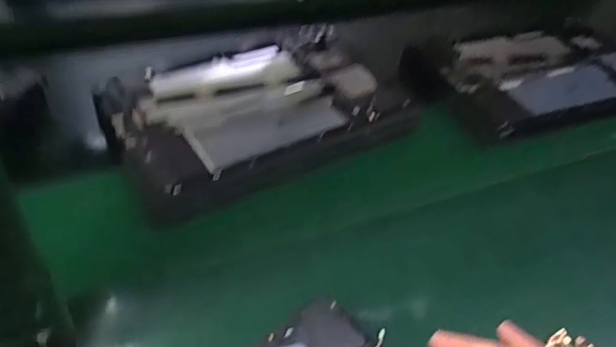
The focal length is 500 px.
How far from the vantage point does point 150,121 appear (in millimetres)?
394

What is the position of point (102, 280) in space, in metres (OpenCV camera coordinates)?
(-0.124, 0.065, 0.299)

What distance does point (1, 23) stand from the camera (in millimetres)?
562

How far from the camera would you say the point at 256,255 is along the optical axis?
0.334m

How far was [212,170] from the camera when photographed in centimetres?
36.2

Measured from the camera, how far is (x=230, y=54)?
47.3 cm

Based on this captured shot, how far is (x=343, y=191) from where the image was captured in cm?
39.5

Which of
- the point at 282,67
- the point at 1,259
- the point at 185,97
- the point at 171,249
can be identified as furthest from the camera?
the point at 282,67

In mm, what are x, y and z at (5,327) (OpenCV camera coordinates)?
(-136, 69, 223)

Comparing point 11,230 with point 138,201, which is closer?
point 11,230

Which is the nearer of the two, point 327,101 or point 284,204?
point 284,204

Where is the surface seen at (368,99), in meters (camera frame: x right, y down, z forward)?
(0.053, -0.064, 0.434)

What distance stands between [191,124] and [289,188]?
3.79 inches

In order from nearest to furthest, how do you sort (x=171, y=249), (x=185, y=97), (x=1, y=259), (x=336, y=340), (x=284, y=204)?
(x=1, y=259), (x=336, y=340), (x=171, y=249), (x=284, y=204), (x=185, y=97)

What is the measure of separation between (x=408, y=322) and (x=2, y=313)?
0.723 ft

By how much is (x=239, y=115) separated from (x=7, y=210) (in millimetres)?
227

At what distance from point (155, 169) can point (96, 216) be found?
0.174 ft

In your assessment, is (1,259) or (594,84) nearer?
(1,259)

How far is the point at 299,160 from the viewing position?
38.9 cm

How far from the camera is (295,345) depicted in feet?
0.915

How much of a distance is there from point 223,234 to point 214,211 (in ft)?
0.064

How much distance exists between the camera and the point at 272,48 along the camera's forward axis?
0.486 m

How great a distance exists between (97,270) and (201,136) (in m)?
0.131
